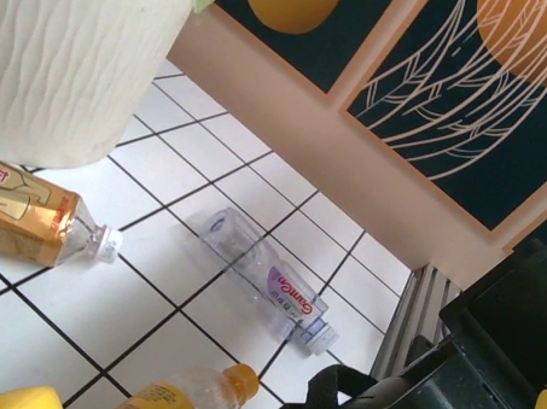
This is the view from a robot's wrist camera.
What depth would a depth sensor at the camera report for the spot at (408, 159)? around 779 millimetres
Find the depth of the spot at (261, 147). around 784 millimetres
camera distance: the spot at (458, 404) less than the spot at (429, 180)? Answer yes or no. yes
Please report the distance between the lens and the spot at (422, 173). around 776 millimetres
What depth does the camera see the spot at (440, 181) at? around 768 millimetres
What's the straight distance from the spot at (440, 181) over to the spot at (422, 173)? around 32 millimetres
